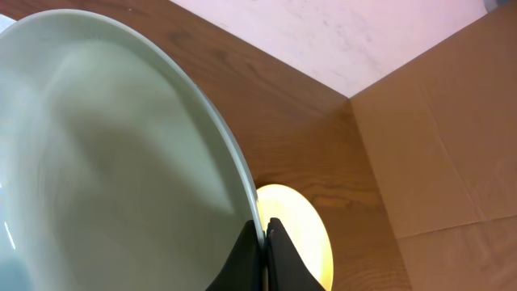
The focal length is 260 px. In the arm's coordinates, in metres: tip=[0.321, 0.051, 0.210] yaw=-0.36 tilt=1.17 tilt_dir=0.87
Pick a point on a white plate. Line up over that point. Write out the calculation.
White plate: at (121, 162)
Where the gripper would land: (211, 256)
Offset right in the image: about -0.045 m
Offset up in the image: about 0.041 m
Image right, in the arm's axes = (cos(yaw), sin(yaw)) = (cos(-0.36), sin(-0.36)) = (0.936, -0.352)
Image up, in the arm's axes = (-sin(yaw), cos(yaw)) = (0.352, 0.936)
Move = offset right * image right + offset up * image up = -0.045 * (0.936, -0.352) + 0.041 * (0.352, 0.936) = (-0.028, 0.054) m
New position = tip + move = (0.321, 0.051) + (-0.028, 0.054) = (0.293, 0.105) m
Length of the move = sqrt((-0.028)^2 + 0.054^2) = 0.061 m
Already lined up (within 0.02 m)? 0.061 >= 0.02, so no
